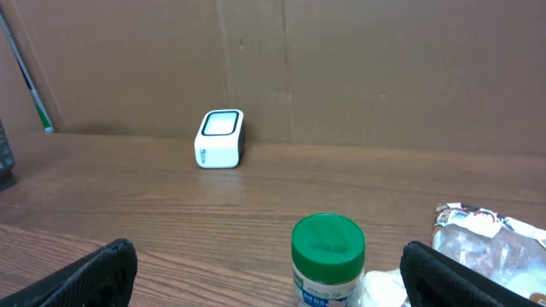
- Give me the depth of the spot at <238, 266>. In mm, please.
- About 330 millimeters from the camera.
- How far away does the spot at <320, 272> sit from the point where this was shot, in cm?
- The depth is 22.6 centimeters.
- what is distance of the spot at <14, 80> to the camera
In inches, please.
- Close to 33.7 inches.
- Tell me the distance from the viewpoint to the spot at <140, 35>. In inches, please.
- 26.3 inches.
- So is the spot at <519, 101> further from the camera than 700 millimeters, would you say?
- no
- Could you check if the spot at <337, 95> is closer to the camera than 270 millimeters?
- no
